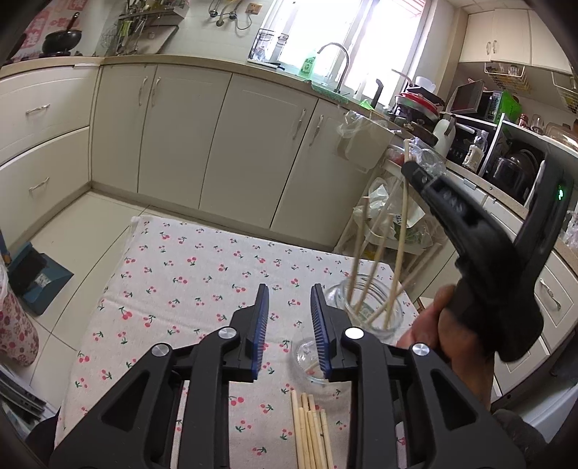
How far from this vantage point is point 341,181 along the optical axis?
973 millimetres

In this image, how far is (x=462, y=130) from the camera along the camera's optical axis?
0.92 meters

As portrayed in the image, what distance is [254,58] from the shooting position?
1084 millimetres

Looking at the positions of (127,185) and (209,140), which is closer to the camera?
(209,140)

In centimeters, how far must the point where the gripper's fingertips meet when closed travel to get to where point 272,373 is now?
13.8

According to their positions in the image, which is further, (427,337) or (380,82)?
(380,82)

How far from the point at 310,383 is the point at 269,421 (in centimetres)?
6.8

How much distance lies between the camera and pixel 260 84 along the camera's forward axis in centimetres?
74.6

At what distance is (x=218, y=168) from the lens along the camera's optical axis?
0.94m

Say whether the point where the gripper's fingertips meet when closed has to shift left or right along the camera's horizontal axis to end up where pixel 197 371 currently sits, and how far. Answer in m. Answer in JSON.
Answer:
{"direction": "left", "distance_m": 0.028}

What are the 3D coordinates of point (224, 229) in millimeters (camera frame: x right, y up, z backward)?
(-323, 25, -1114)

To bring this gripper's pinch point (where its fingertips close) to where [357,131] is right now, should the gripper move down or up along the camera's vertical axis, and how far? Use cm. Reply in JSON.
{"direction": "up", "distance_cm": 42.4}

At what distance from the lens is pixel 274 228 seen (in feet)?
3.70

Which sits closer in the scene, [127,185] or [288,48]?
[127,185]

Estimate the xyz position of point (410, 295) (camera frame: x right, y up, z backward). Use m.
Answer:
(0.643, -0.315, -1.002)

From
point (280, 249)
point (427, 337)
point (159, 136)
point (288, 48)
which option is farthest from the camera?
point (288, 48)

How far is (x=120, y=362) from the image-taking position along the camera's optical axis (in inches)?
5.56

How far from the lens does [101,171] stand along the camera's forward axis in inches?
34.66

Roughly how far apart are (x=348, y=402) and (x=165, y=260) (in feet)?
0.97

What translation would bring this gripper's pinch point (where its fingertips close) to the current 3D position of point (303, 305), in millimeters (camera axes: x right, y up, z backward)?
(24, -67, -178)

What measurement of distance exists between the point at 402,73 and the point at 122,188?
202.1 cm

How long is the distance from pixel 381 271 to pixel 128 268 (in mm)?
464

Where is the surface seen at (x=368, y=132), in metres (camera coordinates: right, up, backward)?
(0.307, 0.387, -0.740)

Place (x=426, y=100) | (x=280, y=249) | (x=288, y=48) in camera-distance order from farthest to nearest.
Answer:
(x=288, y=48) > (x=426, y=100) > (x=280, y=249)

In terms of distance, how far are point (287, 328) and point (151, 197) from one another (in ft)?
3.50

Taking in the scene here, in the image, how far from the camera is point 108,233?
2.547 ft

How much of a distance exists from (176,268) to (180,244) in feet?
0.17
